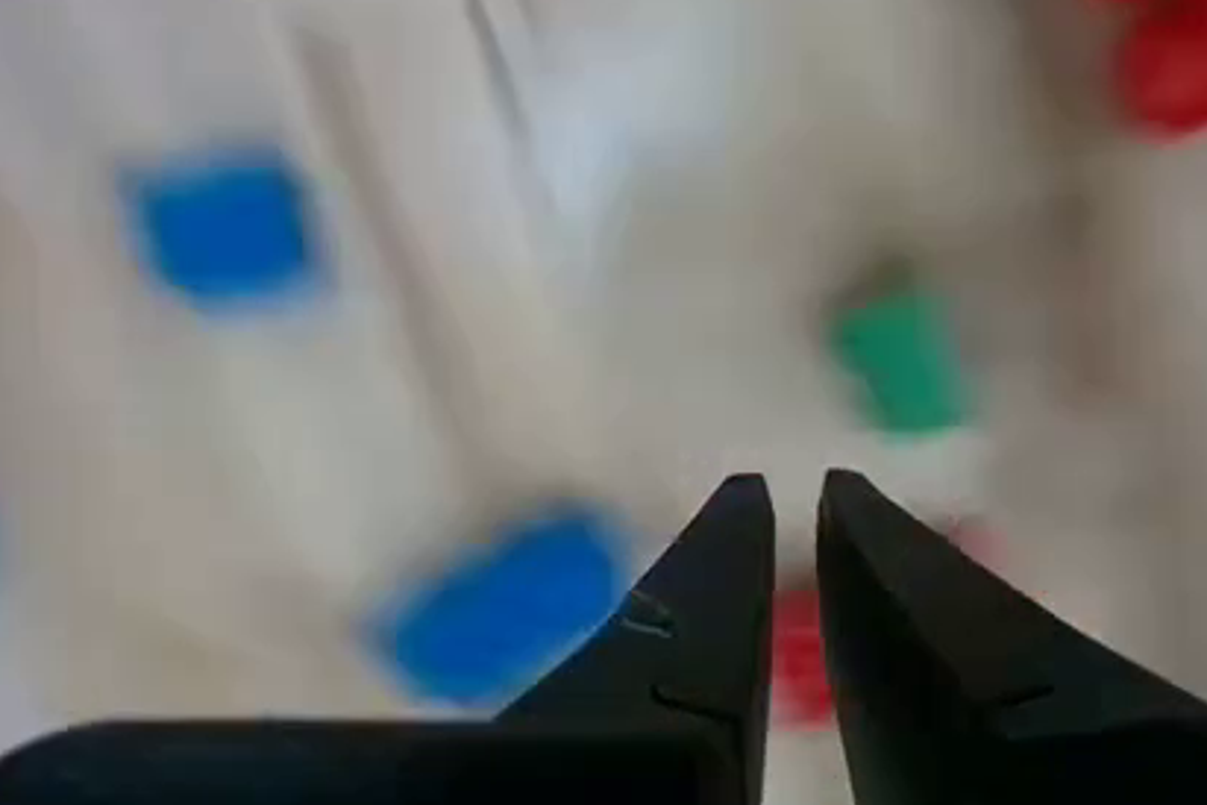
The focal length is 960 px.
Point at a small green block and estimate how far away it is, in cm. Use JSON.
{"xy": [891, 339], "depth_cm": 20.8}
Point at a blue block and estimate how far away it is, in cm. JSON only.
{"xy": [218, 201], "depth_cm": 22.2}
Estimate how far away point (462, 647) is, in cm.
24.3
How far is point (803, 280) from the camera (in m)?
0.23
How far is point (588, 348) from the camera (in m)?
0.24
